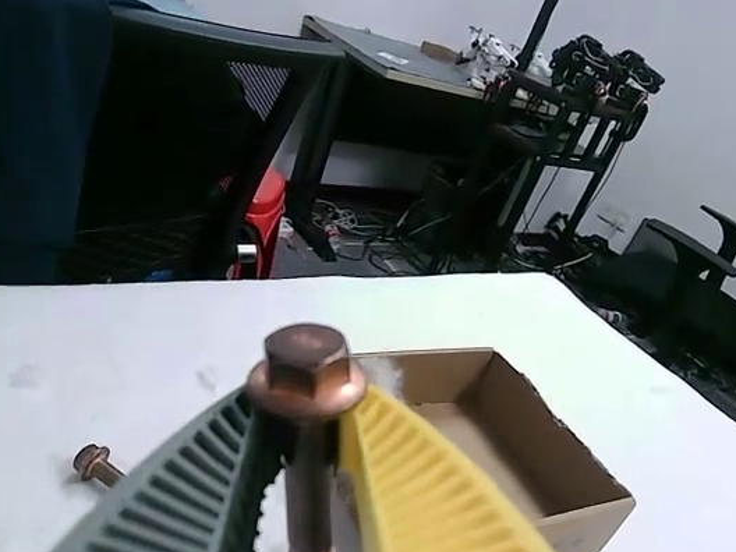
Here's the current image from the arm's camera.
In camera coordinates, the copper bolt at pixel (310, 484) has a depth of 119 millimetres.
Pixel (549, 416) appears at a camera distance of 435 millimetres.
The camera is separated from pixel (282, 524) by 339 millimetres.
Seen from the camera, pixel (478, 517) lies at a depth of 91 millimetres.
